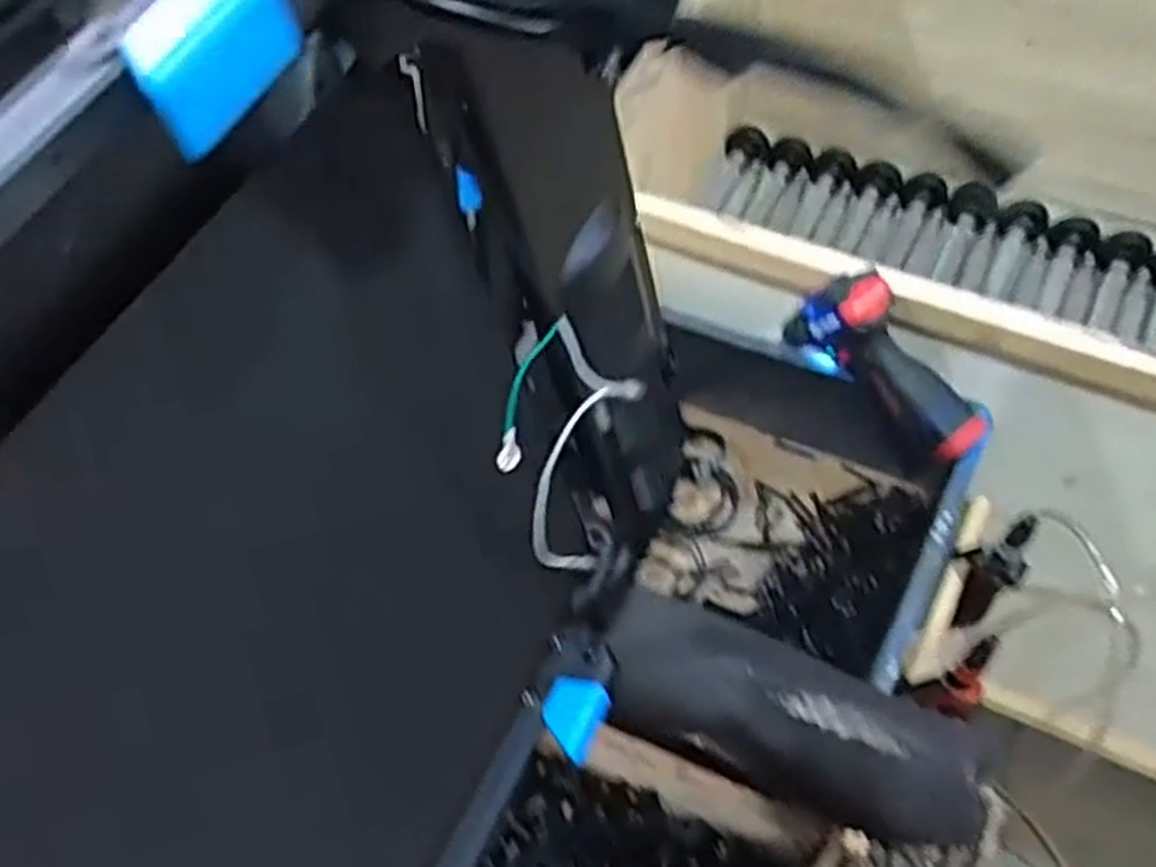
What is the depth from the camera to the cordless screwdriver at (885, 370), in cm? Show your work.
Edges: (810, 294), (984, 448)
Real size across the view ≈ 23.0 cm
Size in the image = sqrt((984 - 810)^2 + (448 - 294)^2) = 232 px
Focal length ≈ 930 px
Distance from the camera = focal length * real size / size in the image = 930 * 23.0 / 232 = 92.2 cm
